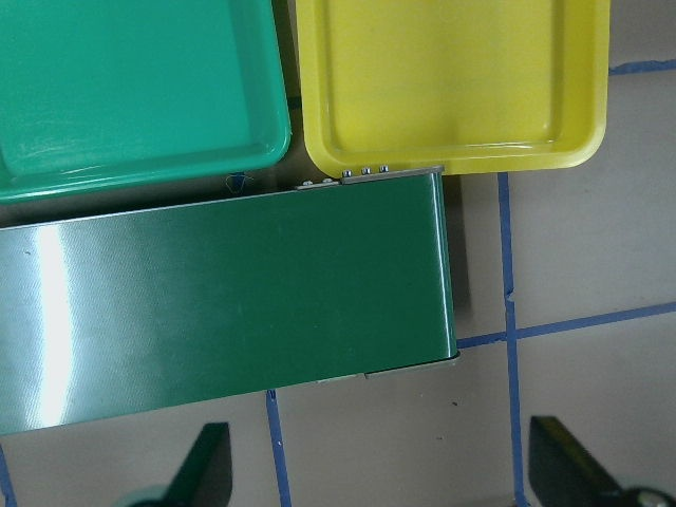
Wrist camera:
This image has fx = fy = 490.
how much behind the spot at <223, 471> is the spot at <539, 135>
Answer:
roughly 31 cm
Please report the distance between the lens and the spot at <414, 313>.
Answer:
roughly 39 cm
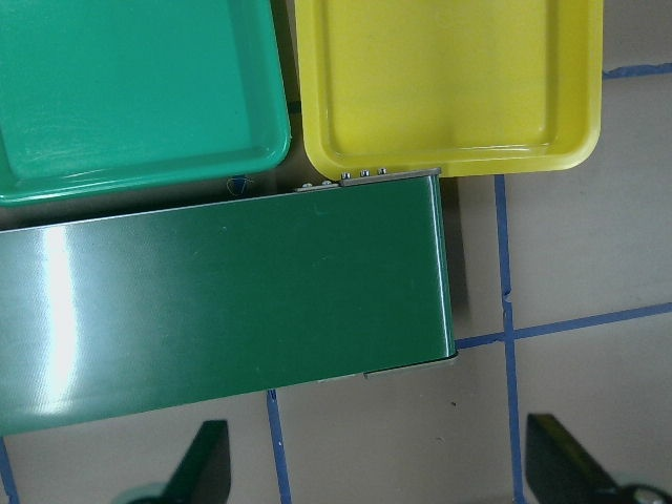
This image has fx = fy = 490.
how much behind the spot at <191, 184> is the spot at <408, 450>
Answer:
roughly 7 cm
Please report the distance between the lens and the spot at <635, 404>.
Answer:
roughly 52 cm
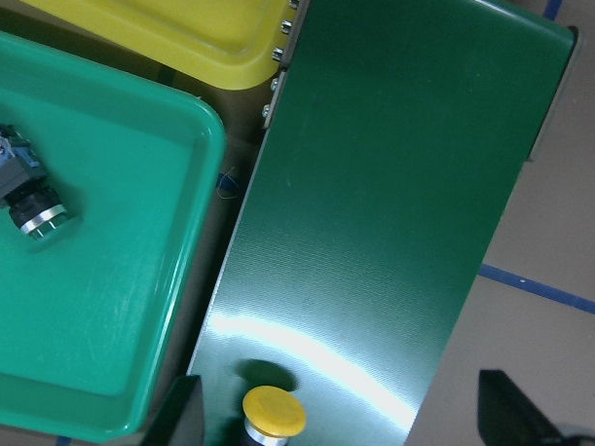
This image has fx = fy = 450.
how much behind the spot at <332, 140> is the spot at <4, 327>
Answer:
roughly 7 cm
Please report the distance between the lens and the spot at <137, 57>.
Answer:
roughly 29 cm
